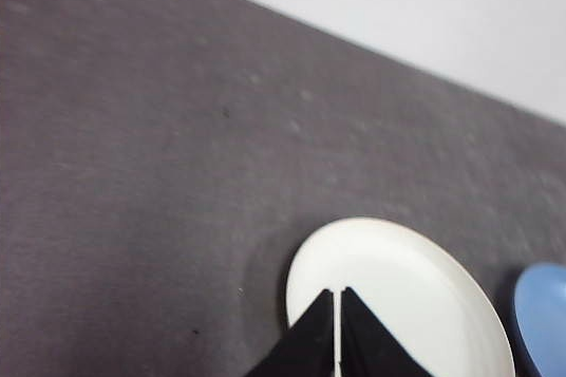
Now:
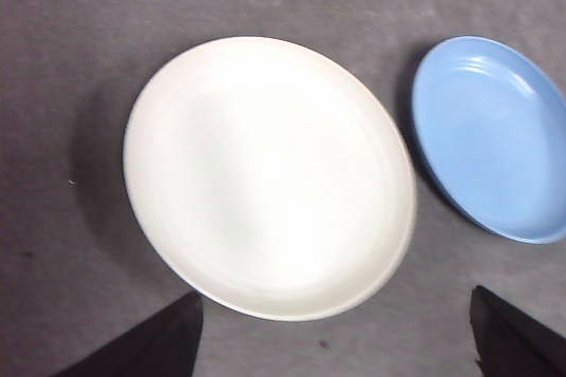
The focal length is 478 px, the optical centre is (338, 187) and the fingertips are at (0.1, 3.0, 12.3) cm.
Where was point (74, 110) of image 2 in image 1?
[255, 241]
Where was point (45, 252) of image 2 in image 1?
[207, 334]
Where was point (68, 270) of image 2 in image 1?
[219, 353]
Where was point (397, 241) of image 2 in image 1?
out of view
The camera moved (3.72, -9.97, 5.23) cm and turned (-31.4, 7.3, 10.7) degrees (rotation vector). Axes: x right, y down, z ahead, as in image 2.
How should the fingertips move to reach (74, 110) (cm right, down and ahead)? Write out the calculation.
Match in image 1: (255, 241)
Lens distortion: small
With the camera's turn undone = (255, 241) rotated by (31.4, -7.3, -10.7) degrees = (165, -13)
Disparity in y = -13 − 110 = -123 px
Pixels from centre = -13 − 187 = -200 px
Depth = (focal length × move down − pixels from centre × move ahead) / disparity = (478 × (-9.97) − (-200) × 5.23) / (-123) = (-4765.66 − (-1046)) / (-123) = -3719.66 / (-123) = 30.2 cm
Right of the camera ≈ -16.5 cm
Down from the camera ≈ -4.8 cm
Offset = (right, down, depth) − fingertips = (-16.5, -4.8, 30.2) − (0.1, 3.0, 12.3) = (-16.6, -7.8, 17.9) cm
Would the fingertips close on that exact spot? no
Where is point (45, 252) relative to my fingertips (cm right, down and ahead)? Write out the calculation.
Match in image 1: (207, 334)
Lens distortion: small
With the camera's turn undone = (207, 334) rotated by (31.4, -7.3, -10.7) degrees = (148, 95)
Disparity in y = 95 − 252 = -157 px
Pixels from centre = 95 − 187 = -92 px
Depth = (focal length × move down − pixels from centre × move ahead) / disparity = (478 × (-9.97) − (-92) × 5.23) / (-157) = (-4765.66 − (-481.16)) / (-157) = -4284.5 / (-157) = 27.3 cm
Right of the camera = (x − centre x) × depth / focal length = (45 − 338) × 27.3 / 478 = -16.7 cm
Down from the camera = (y − centre y) × depth / focal length = (252 − 187) × 27.3 / 478 = 3.7 cm
Offset = (right, down, depth) − fingertips = (-16.7, 3.7, 27.3) − (0.1, 3.0, 12.3) = (-16.8, 0.7, 15.0) cm
Would the fingertips close on that exact spot? no
